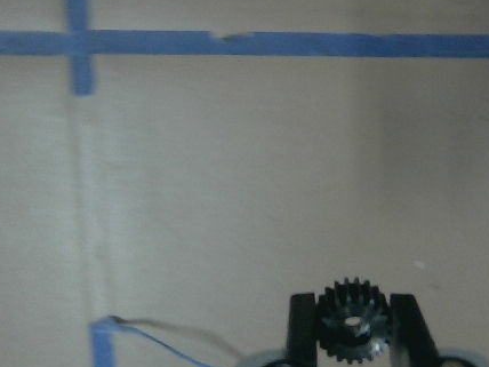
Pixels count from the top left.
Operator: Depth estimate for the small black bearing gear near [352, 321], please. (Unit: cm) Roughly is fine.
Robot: Measured from the camera, the small black bearing gear near [352, 321] is 14 centimetres away.
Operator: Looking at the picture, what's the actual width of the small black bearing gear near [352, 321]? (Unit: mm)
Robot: The span of the small black bearing gear near [352, 321] from edge to edge is 19 millimetres.
